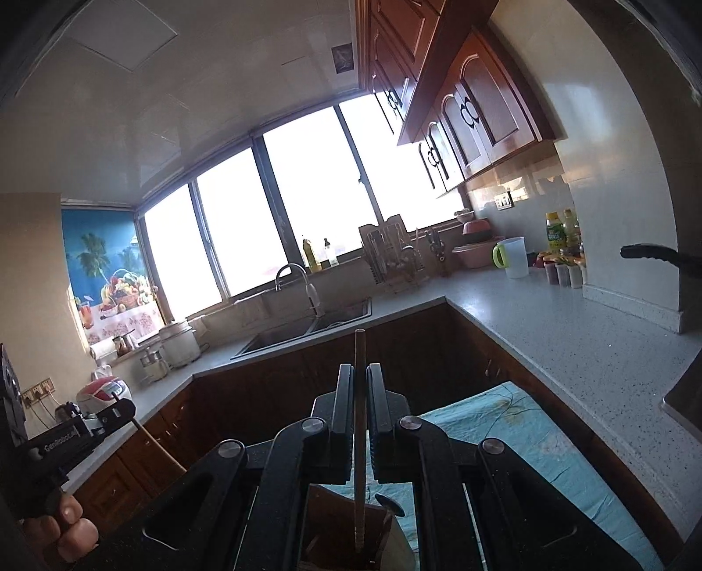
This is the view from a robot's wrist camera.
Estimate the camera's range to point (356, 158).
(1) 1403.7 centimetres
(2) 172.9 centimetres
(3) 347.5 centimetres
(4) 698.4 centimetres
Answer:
2
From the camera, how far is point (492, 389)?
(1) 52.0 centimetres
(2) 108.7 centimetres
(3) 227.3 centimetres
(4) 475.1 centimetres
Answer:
1
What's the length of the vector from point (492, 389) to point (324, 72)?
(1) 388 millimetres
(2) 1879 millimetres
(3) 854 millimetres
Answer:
2
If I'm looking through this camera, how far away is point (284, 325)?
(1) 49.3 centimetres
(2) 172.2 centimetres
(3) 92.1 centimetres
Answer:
2
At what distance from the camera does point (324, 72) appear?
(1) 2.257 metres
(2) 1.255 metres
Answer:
2
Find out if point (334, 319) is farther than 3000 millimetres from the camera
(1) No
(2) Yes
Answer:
1
